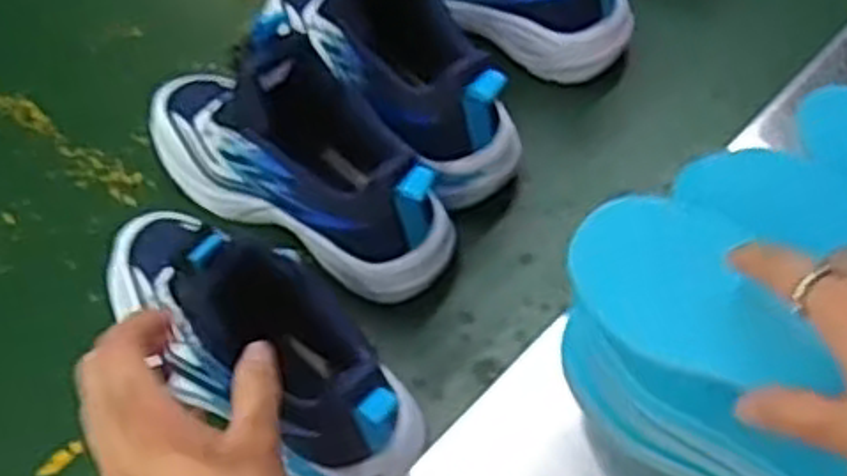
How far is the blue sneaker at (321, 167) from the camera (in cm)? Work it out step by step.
Edge pixels: (195, 74), (413, 300)
True span across the view ≈ 18.2 cm
Span in the image = √((413 - 195)² + (300 - 74)²) = 314 px
Focal length ≈ 1010 px
Distance = focal length × true span / span in the image = 1010 × 18.2 / 314 = 58.5 cm
